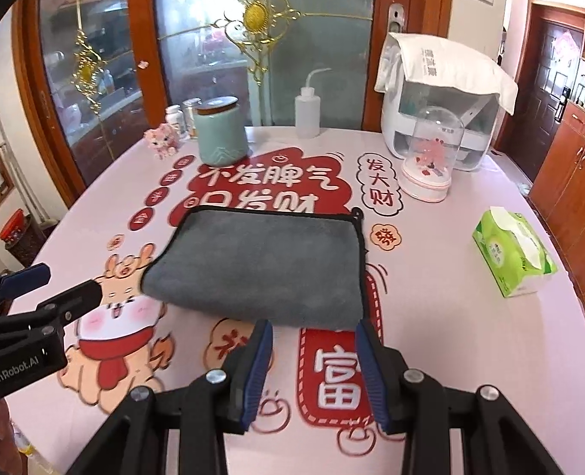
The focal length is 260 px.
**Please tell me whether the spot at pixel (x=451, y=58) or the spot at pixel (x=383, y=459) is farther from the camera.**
The spot at pixel (x=451, y=58), I'd say.

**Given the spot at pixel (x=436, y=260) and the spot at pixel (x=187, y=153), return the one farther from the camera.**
The more distant is the spot at pixel (x=187, y=153).

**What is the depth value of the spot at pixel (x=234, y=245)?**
37.1 cm or so.

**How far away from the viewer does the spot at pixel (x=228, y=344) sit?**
27.9 cm or so.

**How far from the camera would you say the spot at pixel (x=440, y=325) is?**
It's roughly 27.7 cm from the lens.

